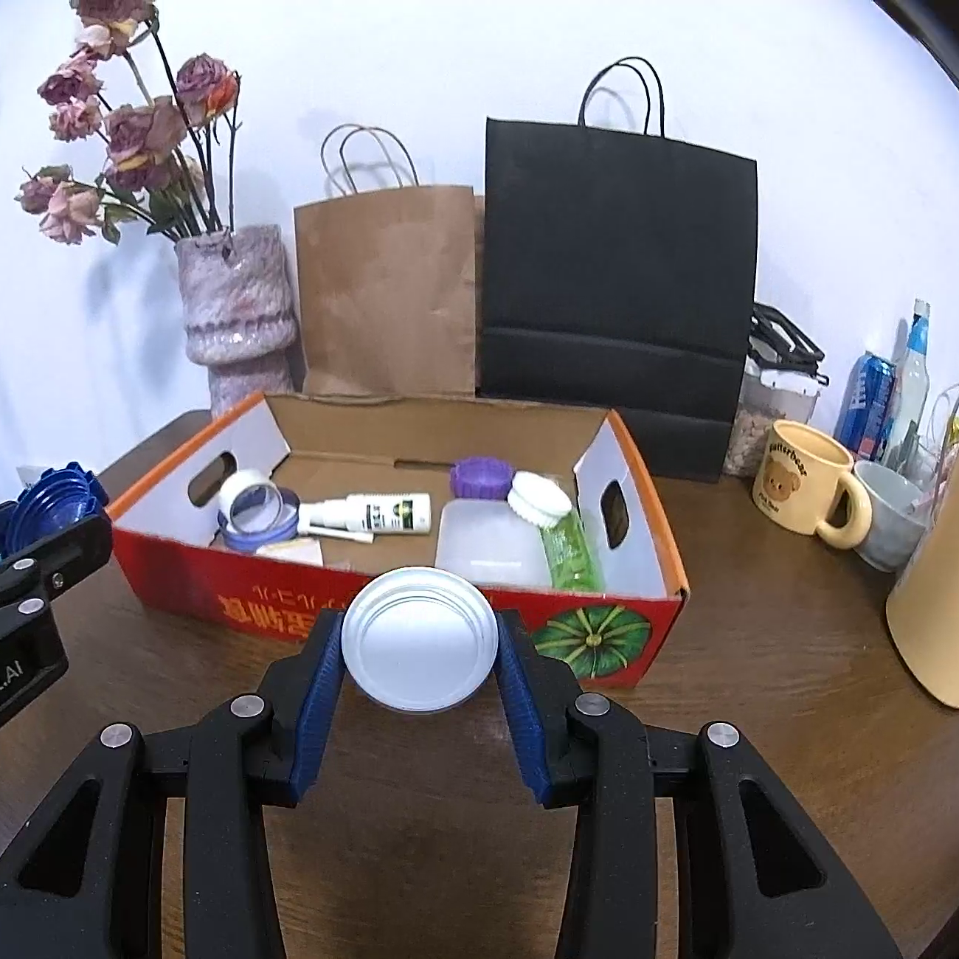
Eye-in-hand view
Q: What horizontal direction, left or right, takes the box seen at x=325, y=448 to the yellow bear mug in this picture?
A: right
Q: To reach the box seen at x=325, y=448 in this image, which way should the black bag seen at x=620, y=244 go vertically?
A: down
Q: Is the white cap seen at x=538, y=501 too wide for a parallel gripper with a 1.7 cm stroke? Return a boolean.
A: true
Q: Locate the white cap seen at x=538, y=501 first; is the box seen at x=325, y=448 on its left or right side in the image?
A: left
